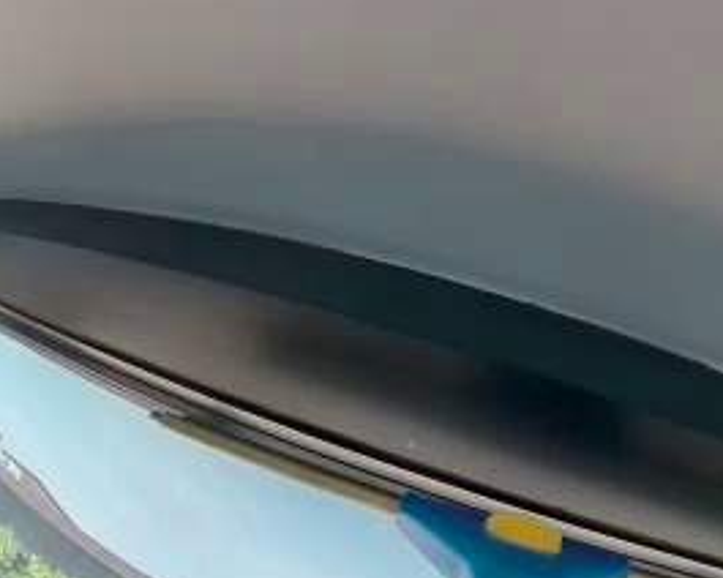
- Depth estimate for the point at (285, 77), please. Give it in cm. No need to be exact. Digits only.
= 18
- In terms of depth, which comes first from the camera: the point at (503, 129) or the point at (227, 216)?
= point at (503, 129)
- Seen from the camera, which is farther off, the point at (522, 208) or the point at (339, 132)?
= point at (339, 132)
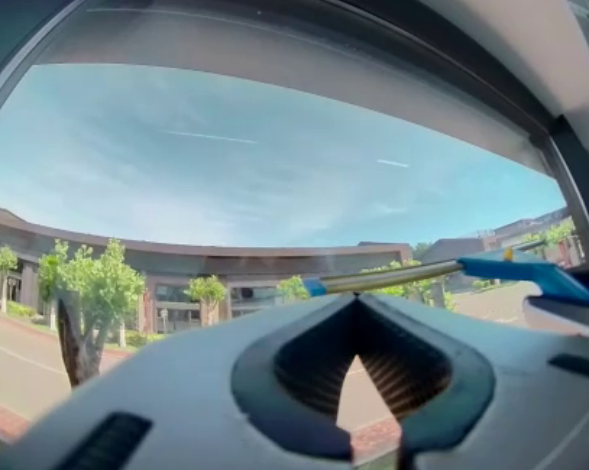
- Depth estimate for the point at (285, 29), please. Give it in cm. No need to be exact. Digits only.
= 38
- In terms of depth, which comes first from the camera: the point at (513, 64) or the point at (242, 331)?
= point at (242, 331)
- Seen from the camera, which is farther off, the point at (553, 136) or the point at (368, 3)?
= point at (553, 136)
